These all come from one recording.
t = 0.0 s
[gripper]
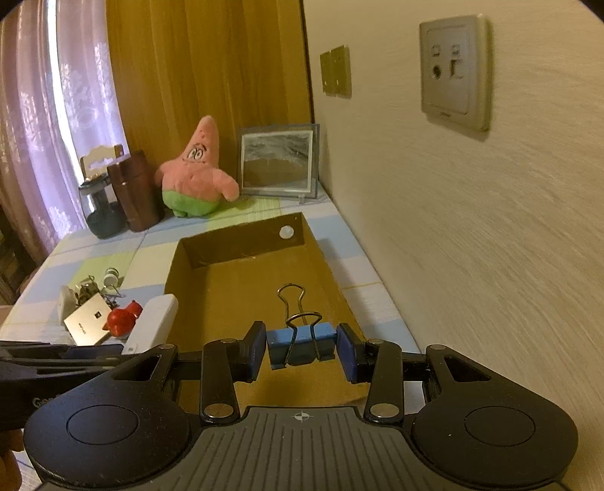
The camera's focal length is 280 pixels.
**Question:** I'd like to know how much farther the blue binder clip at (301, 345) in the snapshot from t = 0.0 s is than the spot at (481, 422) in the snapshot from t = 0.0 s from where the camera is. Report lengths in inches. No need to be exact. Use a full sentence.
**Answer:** The depth of the blue binder clip at (301, 345) in the snapshot from t = 0.0 s minus the depth of the spot at (481, 422) in the snapshot from t = 0.0 s comes out to 3 inches.

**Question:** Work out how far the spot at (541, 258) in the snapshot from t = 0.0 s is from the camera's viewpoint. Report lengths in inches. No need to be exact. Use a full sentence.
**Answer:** From where the picture was taken, the spot at (541, 258) in the snapshot from t = 0.0 s is about 5 inches away.

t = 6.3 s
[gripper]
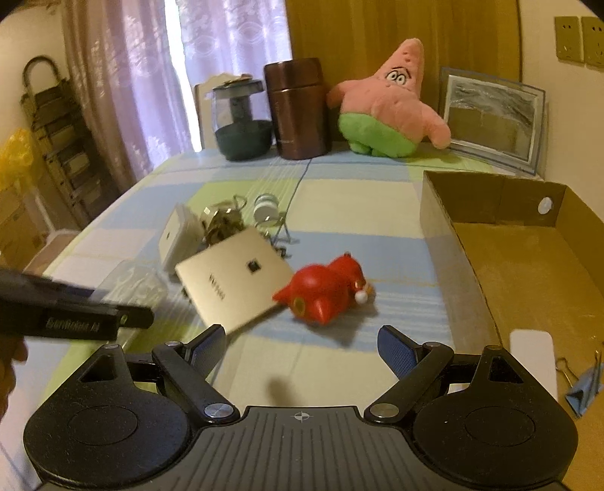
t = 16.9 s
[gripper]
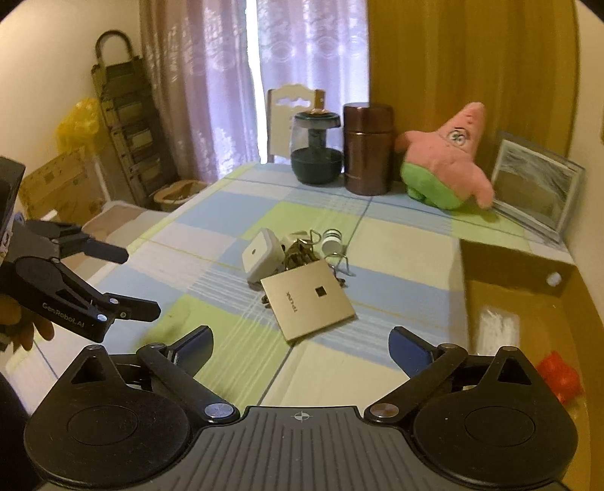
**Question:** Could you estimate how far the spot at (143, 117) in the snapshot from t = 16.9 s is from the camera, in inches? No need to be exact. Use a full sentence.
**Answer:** Relative to the camera, the spot at (143, 117) in the snapshot from t = 16.9 s sits at a depth of 69 inches.

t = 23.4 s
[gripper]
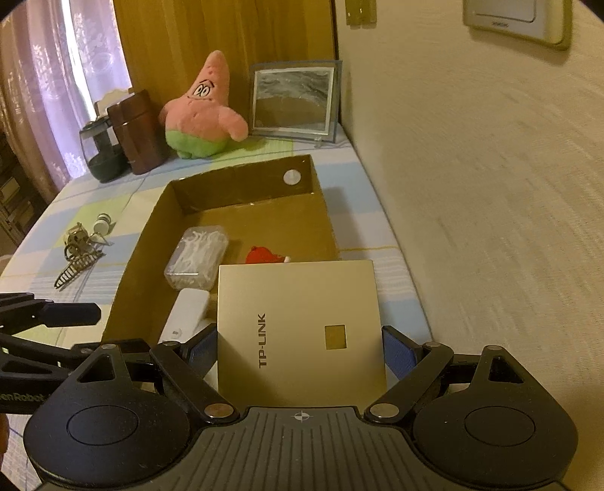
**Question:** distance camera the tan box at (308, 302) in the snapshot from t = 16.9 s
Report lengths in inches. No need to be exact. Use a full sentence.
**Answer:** From the lens, the tan box at (308, 302) in the snapshot from t = 16.9 s is about 13 inches away.

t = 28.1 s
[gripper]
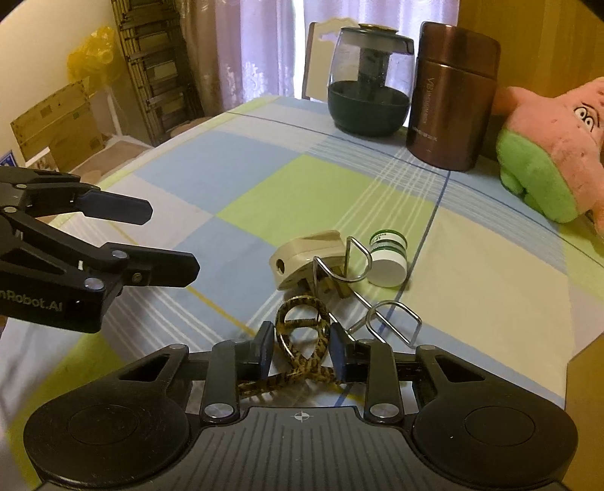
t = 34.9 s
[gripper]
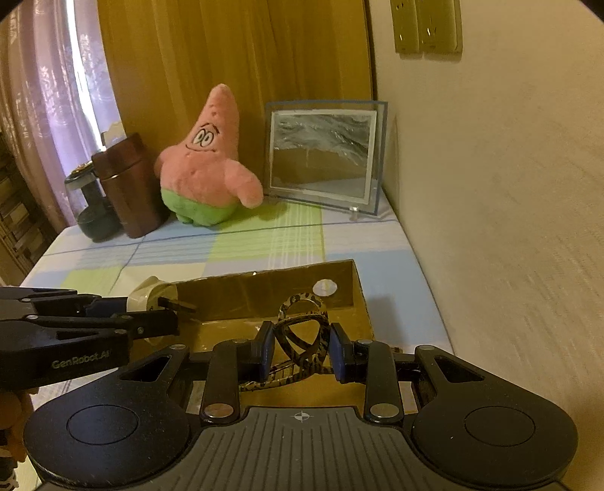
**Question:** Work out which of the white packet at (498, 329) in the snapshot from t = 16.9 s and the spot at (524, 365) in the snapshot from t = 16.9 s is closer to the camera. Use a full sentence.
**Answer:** Between the white packet at (498, 329) in the snapshot from t = 16.9 s and the spot at (524, 365) in the snapshot from t = 16.9 s, the lens is nearest to the spot at (524, 365) in the snapshot from t = 16.9 s.

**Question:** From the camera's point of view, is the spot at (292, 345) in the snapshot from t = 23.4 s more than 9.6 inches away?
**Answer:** no

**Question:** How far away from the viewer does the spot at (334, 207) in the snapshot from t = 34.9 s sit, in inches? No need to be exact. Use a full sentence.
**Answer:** Measured from the camera, the spot at (334, 207) in the snapshot from t = 34.9 s is 18 inches away.

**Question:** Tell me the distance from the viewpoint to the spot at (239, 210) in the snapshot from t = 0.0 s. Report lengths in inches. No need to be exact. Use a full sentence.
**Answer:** The z-distance from the camera to the spot at (239, 210) in the snapshot from t = 0.0 s is 25 inches.

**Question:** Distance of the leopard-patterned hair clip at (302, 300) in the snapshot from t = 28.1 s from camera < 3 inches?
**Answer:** no

